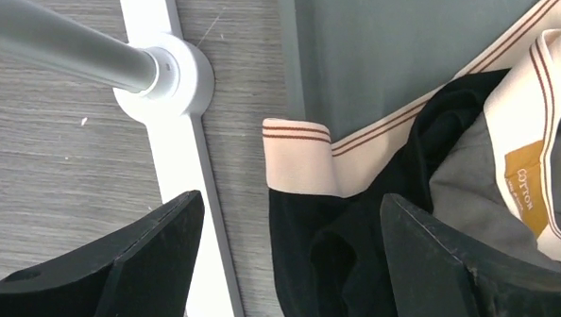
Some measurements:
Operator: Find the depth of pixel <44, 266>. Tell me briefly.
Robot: Approximately 8.3 centimetres.
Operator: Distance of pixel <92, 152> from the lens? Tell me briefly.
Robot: 28.4 centimetres from the camera.
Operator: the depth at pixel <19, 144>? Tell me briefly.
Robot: Maybe 29.3 centimetres.
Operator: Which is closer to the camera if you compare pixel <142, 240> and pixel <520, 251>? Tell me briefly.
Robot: Pixel <142, 240>, I think.
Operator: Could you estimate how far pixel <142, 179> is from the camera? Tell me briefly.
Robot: About 27.9 centimetres from the camera.
